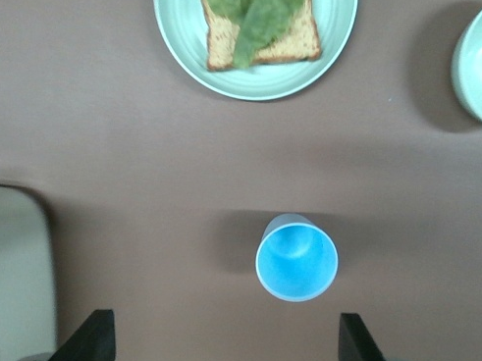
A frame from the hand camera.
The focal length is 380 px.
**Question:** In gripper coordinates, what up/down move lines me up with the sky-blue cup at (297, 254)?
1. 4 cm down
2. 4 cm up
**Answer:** 1

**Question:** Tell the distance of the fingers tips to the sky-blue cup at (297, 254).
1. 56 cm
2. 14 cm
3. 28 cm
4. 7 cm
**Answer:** 3

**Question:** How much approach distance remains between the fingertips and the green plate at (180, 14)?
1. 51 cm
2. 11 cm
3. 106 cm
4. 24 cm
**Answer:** 4

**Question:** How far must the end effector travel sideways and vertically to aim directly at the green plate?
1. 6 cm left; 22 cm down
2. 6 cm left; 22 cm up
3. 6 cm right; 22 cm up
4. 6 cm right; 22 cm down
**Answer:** 2

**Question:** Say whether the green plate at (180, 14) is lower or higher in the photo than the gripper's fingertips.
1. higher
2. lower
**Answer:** 1

